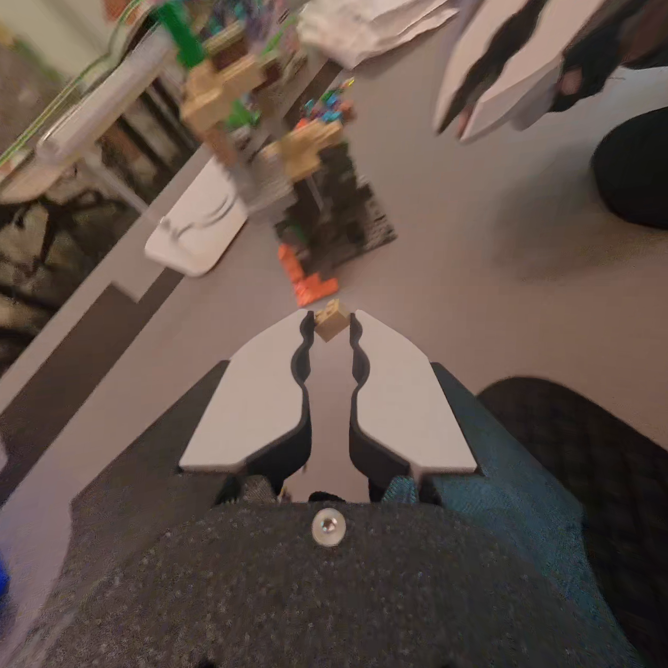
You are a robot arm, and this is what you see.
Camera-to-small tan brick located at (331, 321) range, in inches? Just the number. 5.2
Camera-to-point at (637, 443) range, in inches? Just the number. 6.8
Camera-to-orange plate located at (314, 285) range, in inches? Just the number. 12.5
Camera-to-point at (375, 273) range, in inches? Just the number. 12.0
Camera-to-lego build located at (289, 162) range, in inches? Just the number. 11.0
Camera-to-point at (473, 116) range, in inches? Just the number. 6.9
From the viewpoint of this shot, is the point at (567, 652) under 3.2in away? Yes
